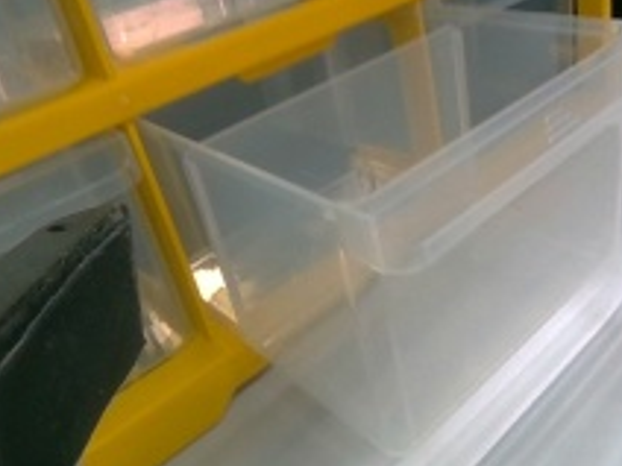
Q1. depth check: point x=66, y=165 vs point x=400, y=121, which is farther
A1. point x=400, y=121

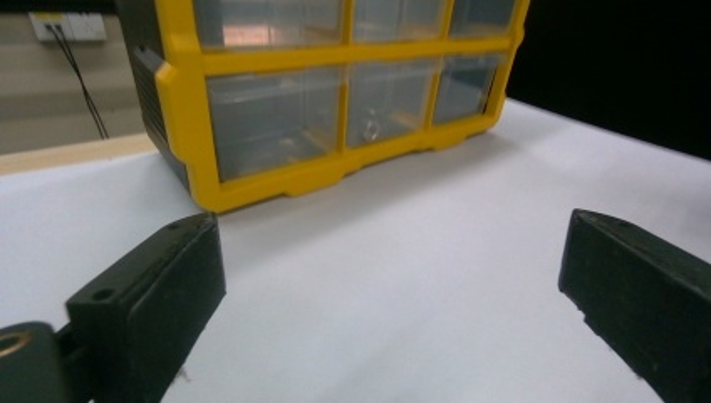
Q2. depth check: point x=374, y=368 vs point x=399, y=294, which is farther
A2. point x=399, y=294

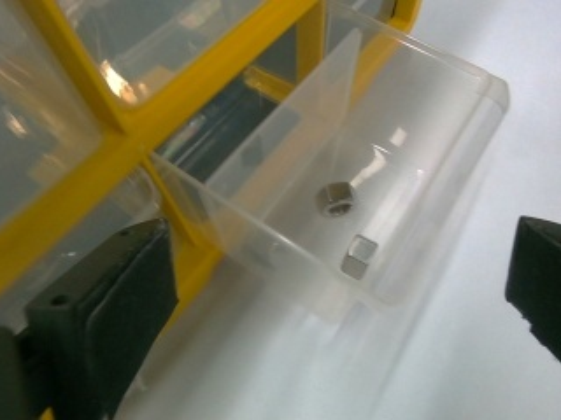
Q3. depth check: point x=335, y=266 vs point x=554, y=328, which is farther
A3. point x=335, y=266

